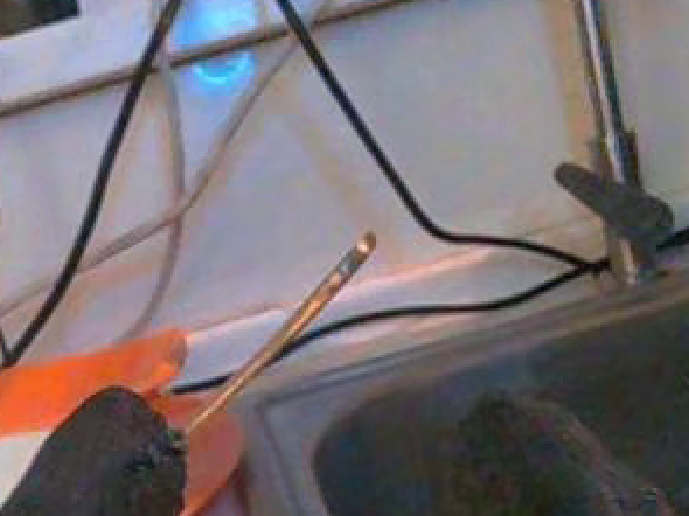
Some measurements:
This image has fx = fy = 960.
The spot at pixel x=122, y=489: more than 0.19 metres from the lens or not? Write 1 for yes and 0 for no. 0
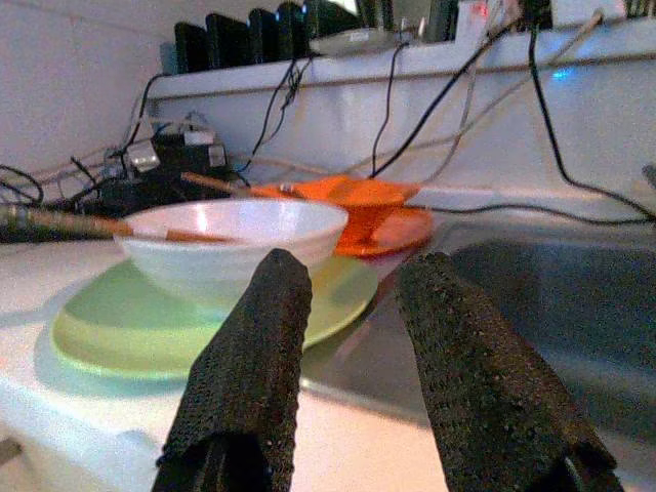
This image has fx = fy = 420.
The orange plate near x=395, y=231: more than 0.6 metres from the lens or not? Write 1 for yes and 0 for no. 0
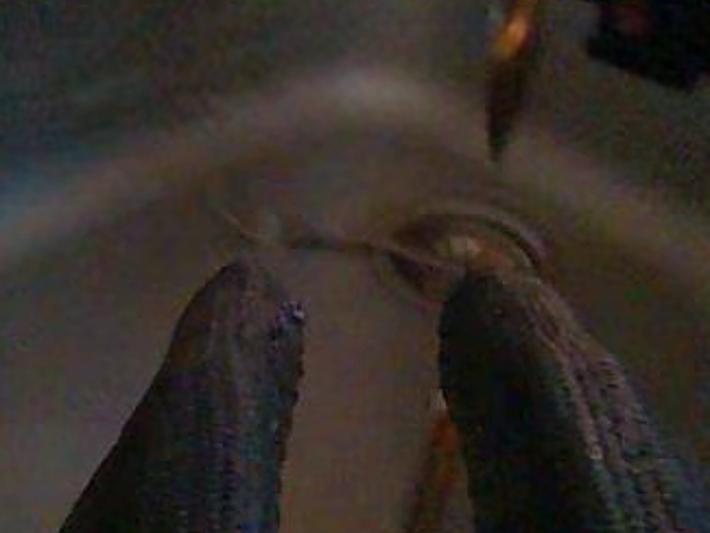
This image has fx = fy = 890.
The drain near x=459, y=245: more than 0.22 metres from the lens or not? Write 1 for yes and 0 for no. 1
